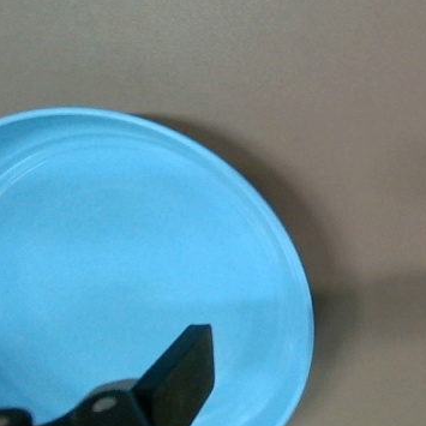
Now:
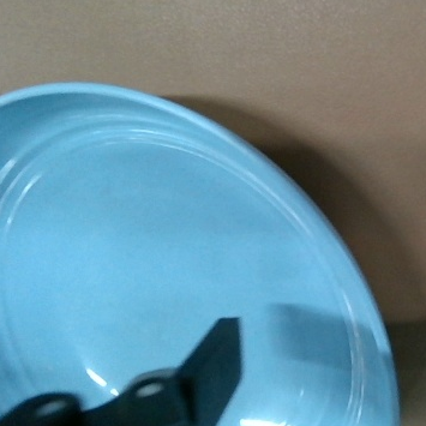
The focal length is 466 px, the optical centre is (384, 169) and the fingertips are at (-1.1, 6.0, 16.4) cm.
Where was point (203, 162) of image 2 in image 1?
[172, 171]
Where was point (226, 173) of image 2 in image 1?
[193, 179]
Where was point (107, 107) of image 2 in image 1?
[87, 123]
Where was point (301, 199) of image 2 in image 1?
[255, 204]
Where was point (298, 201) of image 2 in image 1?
[252, 205]
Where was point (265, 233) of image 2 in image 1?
[227, 232]
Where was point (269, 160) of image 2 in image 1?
[232, 169]
